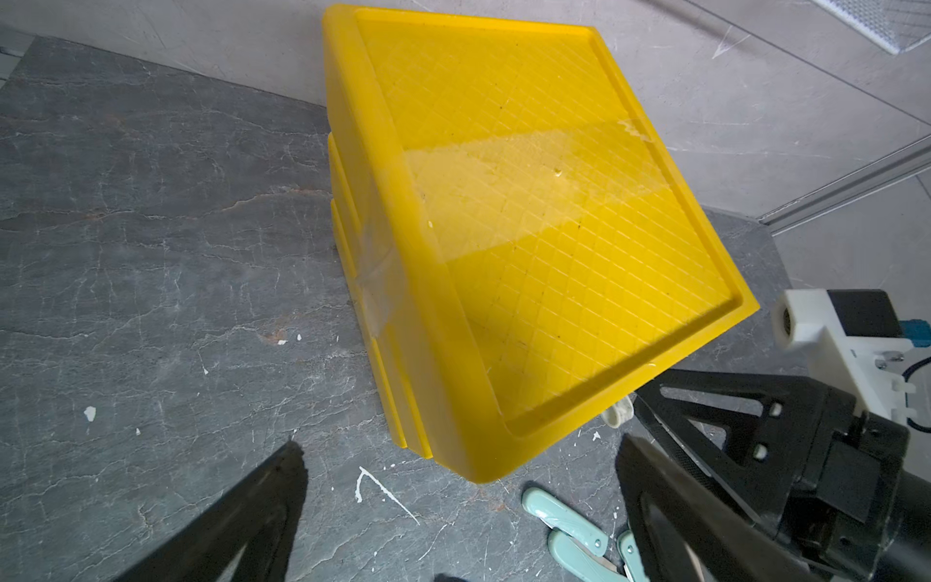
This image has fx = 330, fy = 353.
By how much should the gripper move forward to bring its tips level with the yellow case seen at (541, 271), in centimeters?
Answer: 6.8
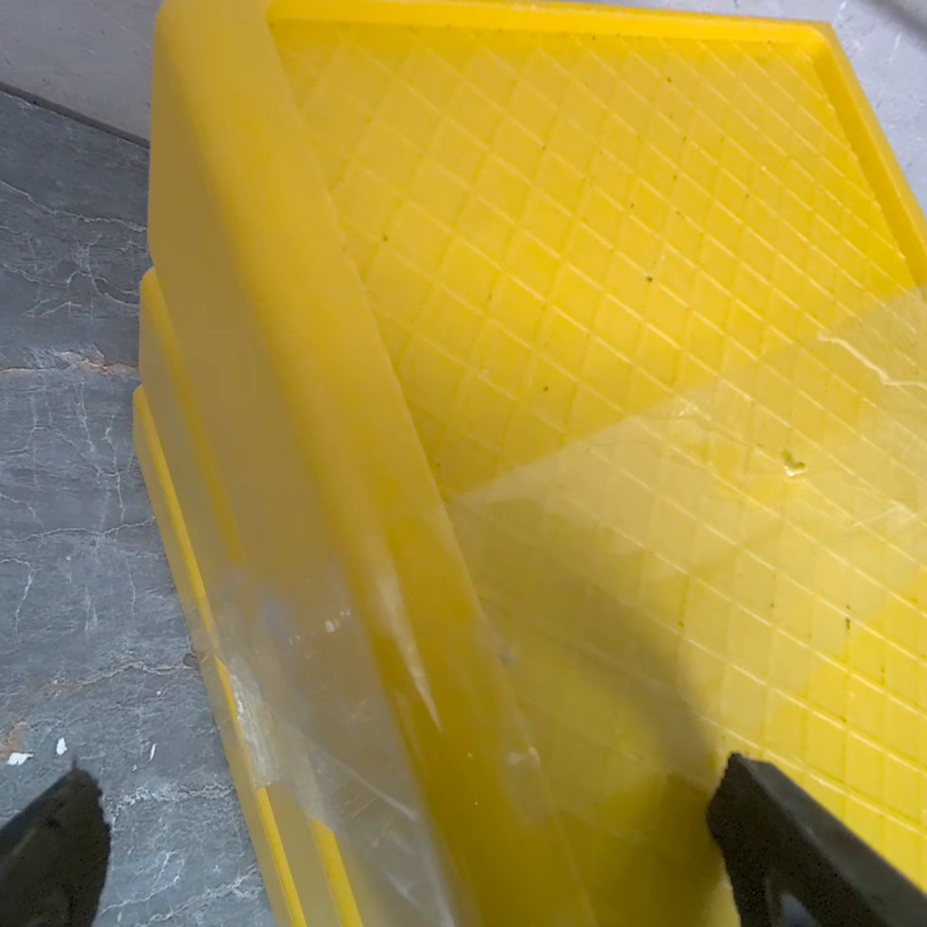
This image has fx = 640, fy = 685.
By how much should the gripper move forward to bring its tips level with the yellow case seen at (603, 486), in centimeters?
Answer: 2.8
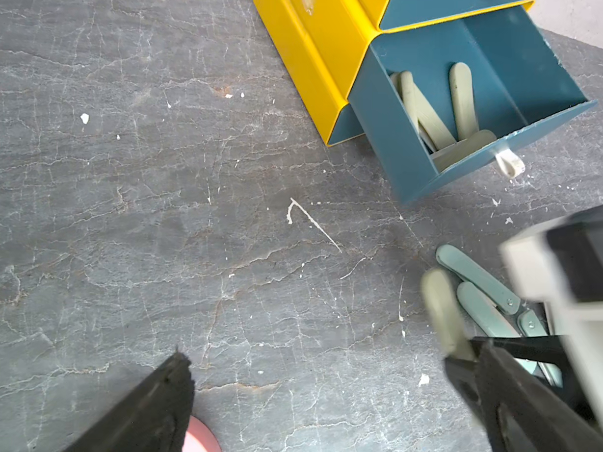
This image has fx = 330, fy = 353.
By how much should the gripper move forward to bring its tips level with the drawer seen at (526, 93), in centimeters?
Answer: 27.1
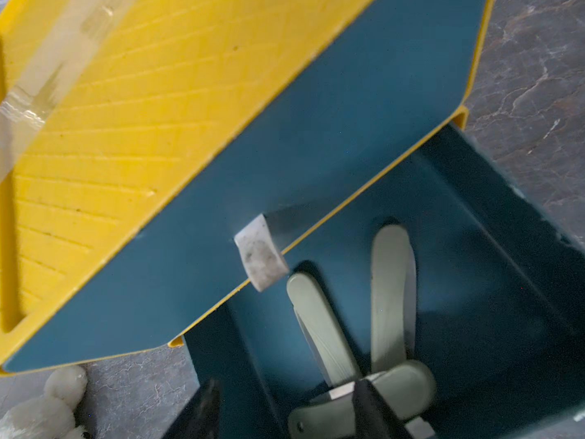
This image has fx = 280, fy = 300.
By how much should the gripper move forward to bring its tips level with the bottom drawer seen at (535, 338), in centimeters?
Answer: 4.5
